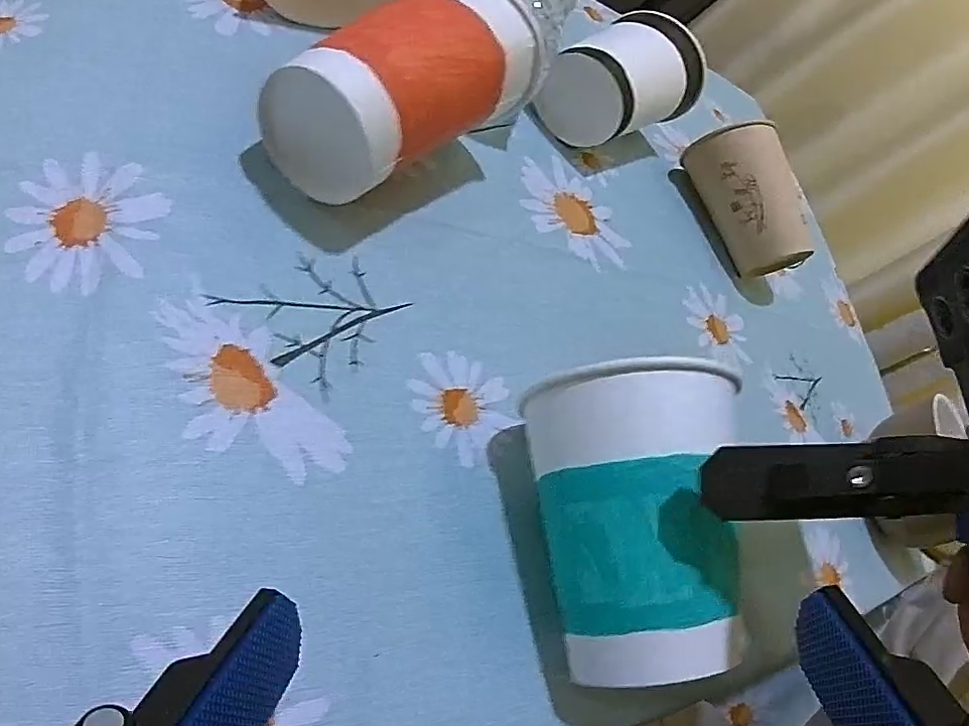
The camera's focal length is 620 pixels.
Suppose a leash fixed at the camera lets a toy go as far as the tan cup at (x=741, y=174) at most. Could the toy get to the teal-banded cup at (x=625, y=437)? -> yes
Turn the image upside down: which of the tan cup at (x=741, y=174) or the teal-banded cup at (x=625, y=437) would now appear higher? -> the teal-banded cup
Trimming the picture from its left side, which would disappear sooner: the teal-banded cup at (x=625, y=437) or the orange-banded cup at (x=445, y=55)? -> the orange-banded cup
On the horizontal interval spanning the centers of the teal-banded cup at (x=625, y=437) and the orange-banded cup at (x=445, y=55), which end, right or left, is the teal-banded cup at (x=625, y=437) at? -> right
